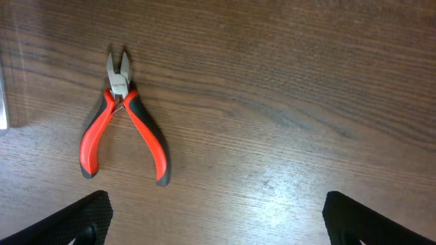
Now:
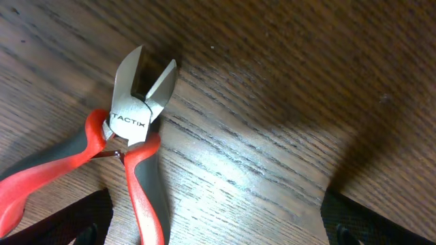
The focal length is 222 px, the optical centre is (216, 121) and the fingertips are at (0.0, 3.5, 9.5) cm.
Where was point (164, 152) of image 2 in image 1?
[144, 100]
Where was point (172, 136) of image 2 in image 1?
[144, 90]
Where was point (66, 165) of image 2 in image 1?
[103, 118]
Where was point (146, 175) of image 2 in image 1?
[136, 109]
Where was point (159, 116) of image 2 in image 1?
[132, 81]
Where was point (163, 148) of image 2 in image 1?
[142, 98]
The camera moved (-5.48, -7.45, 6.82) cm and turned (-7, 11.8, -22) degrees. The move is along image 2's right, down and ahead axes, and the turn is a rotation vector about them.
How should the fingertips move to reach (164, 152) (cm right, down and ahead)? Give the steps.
In image 1: (144, 100)
Lens distortion: small
Without the rotation = (144, 100) rotated by (7, -11.8, 22) degrees = (108, 31)
Shift in y = 31 - 152 = -121 px
Pixels from centre = 31 - 121 = -90 px
Depth = (focal length * move down - pixels from centre * move ahead) / shift = (222 * (-7.45) - (-90) * 6.82) / (-121) = (-1653.9 - (-613.8)) / (-121) = -1040.1 / (-121) = 8.6 cm
Right of the camera = (x - centre x) * depth / focal length = (164 - 216) * 8.6 / 222 = -2.0 cm
Down from the camera = (y - centre y) * depth / focal length = (152 - 121) * 8.6 / 222 = 1.2 cm
From the fingertips = (right, down, depth) - fingertips = (-2.0, 1.2, 8.6) - (0.0, 3.5, 9.5) = (-2.0, -2.3, -0.9) cm
Would closing now pinch that exact spot? no
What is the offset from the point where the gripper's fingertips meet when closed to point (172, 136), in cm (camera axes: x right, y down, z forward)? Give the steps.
In image 1: (144, 90)
Lens distortion: small
Without the rotation = (144, 90) rotated by (7, -11.8, 22) degrees = (112, 21)
Shift in y = 21 - 136 = -115 px
Pixels from centre = 21 - 121 = -100 px
Depth = (focal length * move down - pixels from centre * move ahead) / shift = (222 * (-7.45) - (-100) * 6.82) / (-115) = (-1653.9 - (-682)) / (-115) = -971.9 / (-115) = 8.5 cm
Right of the camera = (x - centre x) * depth / focal length = (172 - 216) * 8.5 / 222 = -1.7 cm
Down from the camera = (y - centre y) * depth / focal length = (136 - 121) * 8.5 / 222 = 0.6 cm
From the fingertips = (right, down, depth) - fingertips = (-1.7, 0.6, 8.5) - (0.0, 3.5, 9.5) = (-1.7, -2.9, -1.0) cm
Would closing now pinch that exact spot? no
